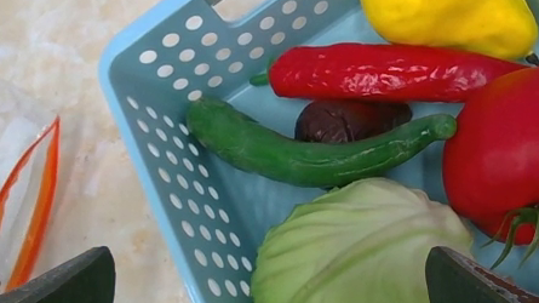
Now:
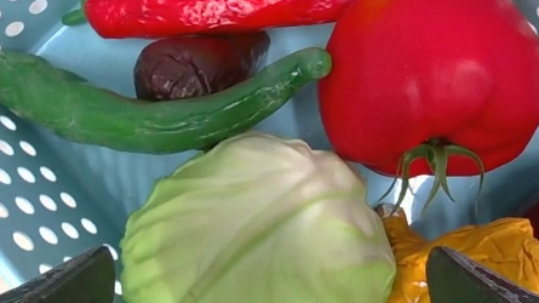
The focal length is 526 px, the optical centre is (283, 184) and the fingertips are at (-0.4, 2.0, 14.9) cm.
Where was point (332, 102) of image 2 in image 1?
[453, 162]
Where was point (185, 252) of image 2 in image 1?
[308, 253]
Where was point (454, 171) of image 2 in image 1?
out of view
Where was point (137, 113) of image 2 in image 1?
[292, 148]
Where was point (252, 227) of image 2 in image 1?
[366, 242]
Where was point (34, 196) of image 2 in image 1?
[201, 204]
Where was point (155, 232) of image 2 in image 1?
[287, 236]
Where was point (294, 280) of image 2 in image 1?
[392, 292]
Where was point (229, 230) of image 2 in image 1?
[347, 242]
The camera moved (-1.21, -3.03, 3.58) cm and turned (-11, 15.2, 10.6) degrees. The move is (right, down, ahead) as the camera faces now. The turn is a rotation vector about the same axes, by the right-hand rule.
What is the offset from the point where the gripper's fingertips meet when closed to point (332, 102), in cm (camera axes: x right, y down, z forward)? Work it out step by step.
In image 1: (453, 162)
Lens distortion: small
Corrected for the turn = (453, 162) rotated by (11, -15.2, -10.6) degrees = (295, 44)
Shift in y = 44 − 102 = -58 px
Pixels from centre = 44 − 184 = -140 px
Depth = (focal length × move down − pixels from centre × move ahead) ÷ shift = (526 × (-3.03) − (-140) × 3.58) ÷ (-58) = (-1593.78 − (-501.2)) ÷ (-58) = -1092.58 ÷ (-58) = 18.8 cm
Right of the camera = (x − centre x) × depth ÷ focal length = (332 − 283) × 18.8 ÷ 526 = 1.8 cm
Down from the camera = (y − centre y) × depth ÷ focal length = (102 − 184) × 18.8 ÷ 526 = -2.9 cm
From the fingertips = (right, down, depth) − fingertips = (1.8, -2.9, 18.8) − (-0.4, 2.0, 14.9) = (2.2, -4.9, 3.9) cm
Between the fingers? no
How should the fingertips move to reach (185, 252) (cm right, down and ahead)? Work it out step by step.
In image 1: (308, 253)
Lens distortion: small
Corrected for the turn = (308, 253) rotated by (11, -15.2, -10.6) degrees = (170, 159)
Shift in y = 159 − 252 = -93 px
Pixels from centre = 159 − 184 = -25 px
Depth = (focal length × move down − pixels from centre × move ahead) ÷ shift = (526 × (-3.03) − (-25) × 3.58) ÷ (-93) = (-1593.78 − (-89.5)) ÷ (-93) = -1504.28 ÷ (-93) = 16.2 cm
Right of the camera = (x − centre x) × depth ÷ focal length = (185 − 283) × 16.2 ÷ 526 = -3.0 cm
Down from the camera = (y − centre y) × depth ÷ focal length = (252 − 184) × 16.2 ÷ 526 = 2.1 cm
From the fingertips = (right, down, depth) − fingertips = (-3.0, 2.1, 16.2) − (-0.4, 2.0, 14.9) = (-2.6, 0.1, 1.3) cm
Between the fingers? maybe
